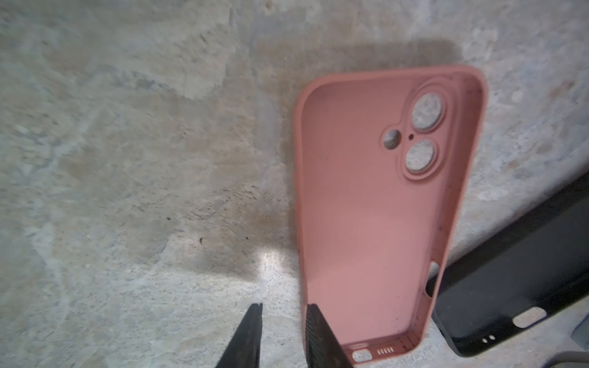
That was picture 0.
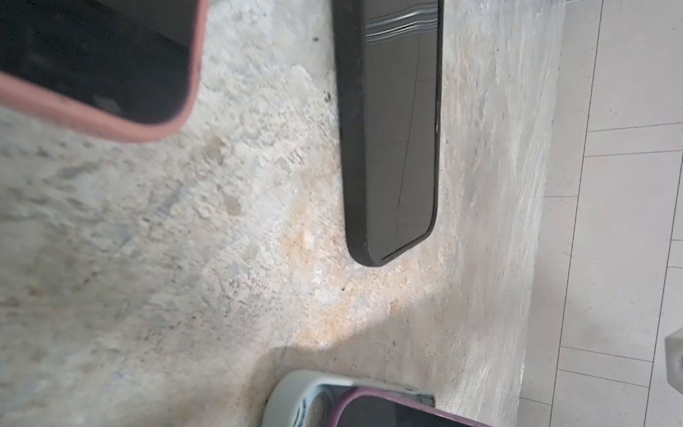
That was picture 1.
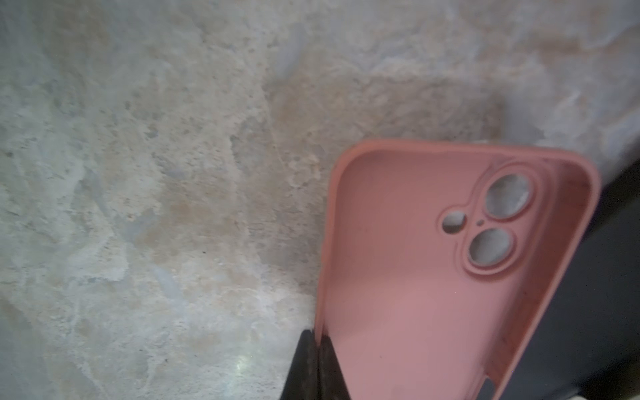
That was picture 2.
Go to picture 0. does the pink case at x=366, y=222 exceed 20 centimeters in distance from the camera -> no
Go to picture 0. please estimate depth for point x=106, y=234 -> Point x=106, y=234 sits about 8.9 centimeters away.
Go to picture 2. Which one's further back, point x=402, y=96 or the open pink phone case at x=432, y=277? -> My answer is the open pink phone case at x=432, y=277.
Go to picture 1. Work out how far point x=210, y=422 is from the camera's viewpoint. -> Point x=210, y=422 sits about 9.2 centimeters away.
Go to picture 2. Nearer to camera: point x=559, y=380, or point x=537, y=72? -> Point x=537, y=72 is the nearer one.
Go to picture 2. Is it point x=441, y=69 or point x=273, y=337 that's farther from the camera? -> Point x=273, y=337 is more distant.
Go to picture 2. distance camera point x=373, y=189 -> I'd estimate 8.5 centimeters.
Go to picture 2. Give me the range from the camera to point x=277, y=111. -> Looks like 8.2 centimeters.
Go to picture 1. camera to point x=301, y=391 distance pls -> 11.1 centimeters, roughly.
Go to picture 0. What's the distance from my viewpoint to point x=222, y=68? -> 7.4 centimeters or so.
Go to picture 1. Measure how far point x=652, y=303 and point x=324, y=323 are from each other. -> Looks like 67.7 centimeters.
